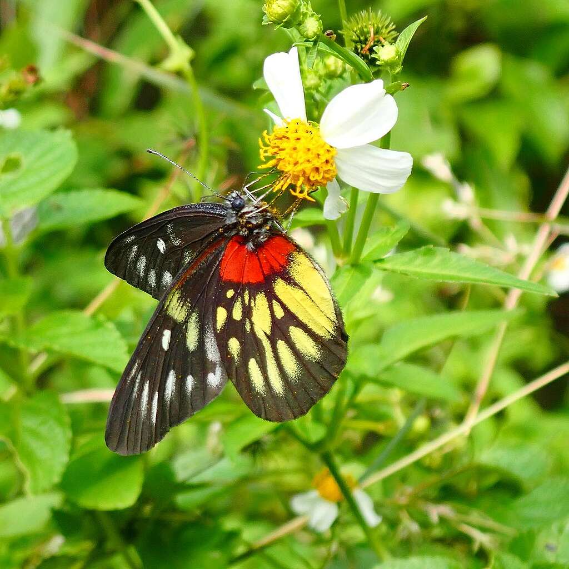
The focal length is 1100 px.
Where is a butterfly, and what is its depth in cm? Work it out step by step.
Location: (223, 320)
Edge pixels: (134, 452), (280, 224)
Span in the image = sqrt((280 - 134)^2 + (452 - 224)^2) = 271 px
Physical span: about 4.8 cm
Distance from the camera = focal length * physical span / span in the image = 1100 * 4.8 / 271 = 19.5 cm
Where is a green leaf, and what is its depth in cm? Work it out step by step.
Location: (454, 270)
Edge pixels: (377, 261), (554, 294)
Span in the image = sqrt((554 - 377)^2 + (294 - 261)^2) = 180 px
Physical span: about 3.0 cm
Distance from the camera = focal length * physical span / span in the image = 1100 * 3.0 / 180 = 18.3 cm
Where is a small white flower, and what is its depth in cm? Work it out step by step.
Location: (331, 138)
Edge pixels: (264, 78), (398, 189)
Span in the image = sqrt((398 - 264)^2 + (189 - 78)^2) = 174 px
Physical span: about 2.9 cm
Distance from the camera = focal length * physical span / span in the image = 1100 * 2.9 / 174 = 18.3 cm
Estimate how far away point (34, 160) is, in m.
0.21
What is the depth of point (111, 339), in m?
0.20
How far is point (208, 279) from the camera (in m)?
0.20
